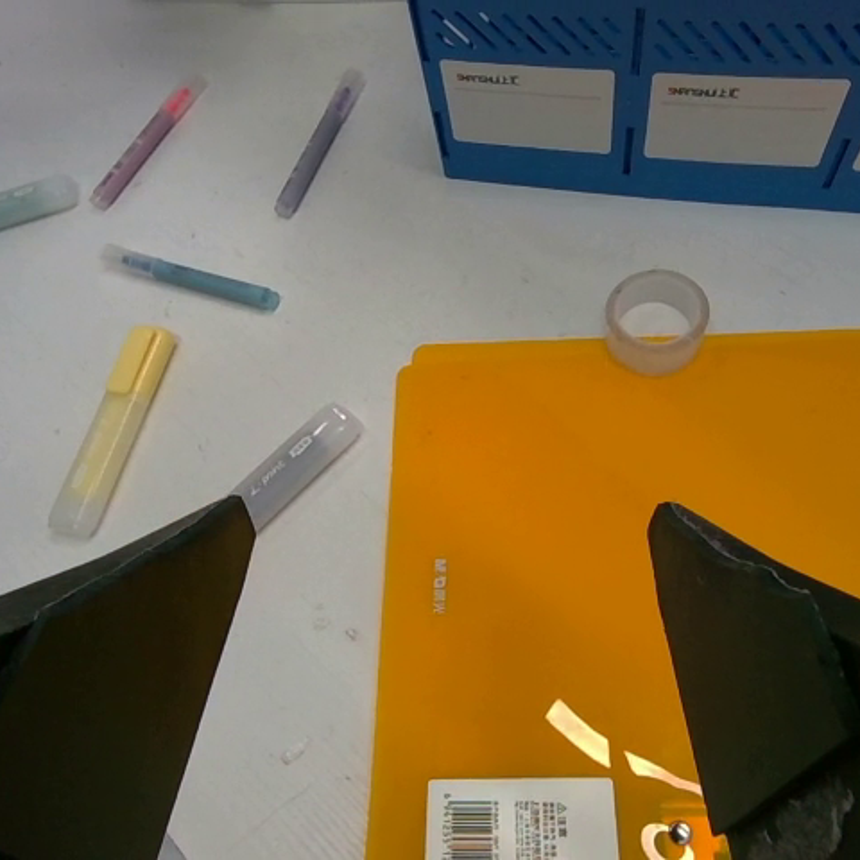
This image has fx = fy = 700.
Operator: If every pixel's x were replaced by width minus x, which side would the tape roll land on, left or right?
Robot: left
Operator: Suppose the tape roll and a cup placed at the exact middle of the image trade positions. Which way does the tape roll travel, left or right?
Robot: left
